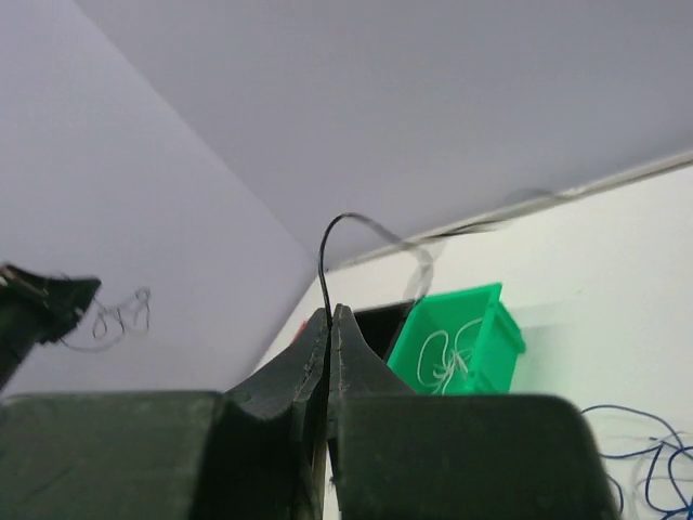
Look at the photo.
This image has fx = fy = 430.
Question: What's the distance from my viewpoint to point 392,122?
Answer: ~28.1 in

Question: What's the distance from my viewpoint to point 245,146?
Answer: ~35.3 in

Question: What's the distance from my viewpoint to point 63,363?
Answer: ~27.2 in

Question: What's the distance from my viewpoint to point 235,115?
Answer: ~33.2 in

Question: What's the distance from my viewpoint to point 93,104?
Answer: ~31.3 in

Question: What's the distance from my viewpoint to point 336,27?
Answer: ~24.9 in

